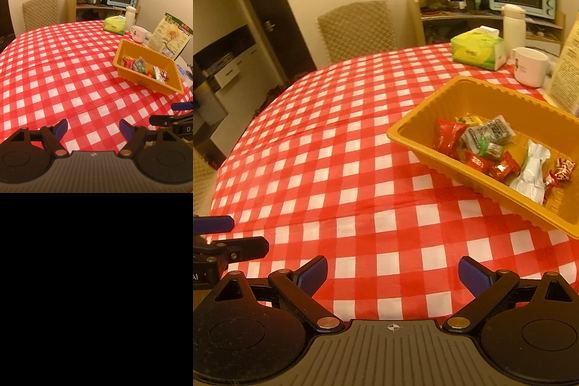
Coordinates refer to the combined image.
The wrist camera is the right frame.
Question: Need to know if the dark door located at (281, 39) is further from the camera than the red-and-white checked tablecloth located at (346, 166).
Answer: Yes

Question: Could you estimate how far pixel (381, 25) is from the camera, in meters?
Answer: About 1.05 meters

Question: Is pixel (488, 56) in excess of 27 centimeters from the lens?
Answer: Yes

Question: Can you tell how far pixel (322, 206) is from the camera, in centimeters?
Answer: About 34 centimeters

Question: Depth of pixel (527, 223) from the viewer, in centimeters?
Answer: About 24 centimeters

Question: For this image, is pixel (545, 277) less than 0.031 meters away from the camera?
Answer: No

